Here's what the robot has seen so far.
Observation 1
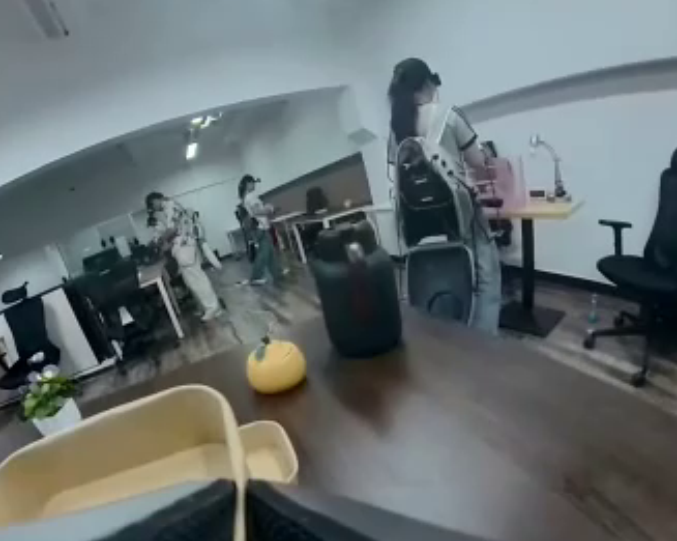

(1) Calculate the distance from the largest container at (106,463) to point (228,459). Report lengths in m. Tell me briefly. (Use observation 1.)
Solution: About 0.07 m apart.
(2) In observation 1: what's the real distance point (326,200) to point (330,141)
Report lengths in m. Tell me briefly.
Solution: approx 1.03 m
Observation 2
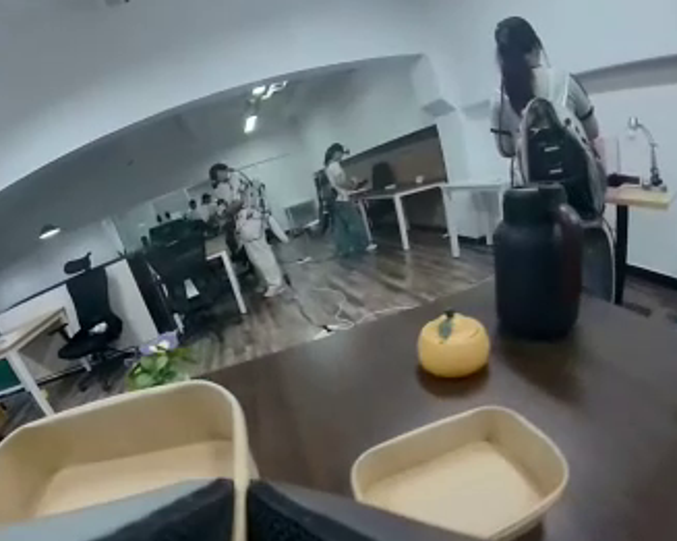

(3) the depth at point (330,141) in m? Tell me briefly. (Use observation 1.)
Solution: Close to 4.48 m.
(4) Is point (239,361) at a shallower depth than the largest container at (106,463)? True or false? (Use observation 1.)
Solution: false
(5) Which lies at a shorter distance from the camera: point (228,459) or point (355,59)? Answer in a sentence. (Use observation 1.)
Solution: I'd say point (228,459).
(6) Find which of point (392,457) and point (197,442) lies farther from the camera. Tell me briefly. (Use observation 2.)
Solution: Point (392,457), I'd say.
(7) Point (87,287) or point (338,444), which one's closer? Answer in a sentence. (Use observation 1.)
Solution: The closer one is point (338,444).
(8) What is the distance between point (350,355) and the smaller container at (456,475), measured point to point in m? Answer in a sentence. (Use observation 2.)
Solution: My estimate is 0.29 m.
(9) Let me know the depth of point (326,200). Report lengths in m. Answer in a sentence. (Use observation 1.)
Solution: The camera is 5.26 m from point (326,200).
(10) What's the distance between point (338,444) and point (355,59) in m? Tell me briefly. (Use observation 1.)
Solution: Roughly 3.90 m in a straight line.
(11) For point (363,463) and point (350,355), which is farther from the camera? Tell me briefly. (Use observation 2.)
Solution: Farther: point (350,355)
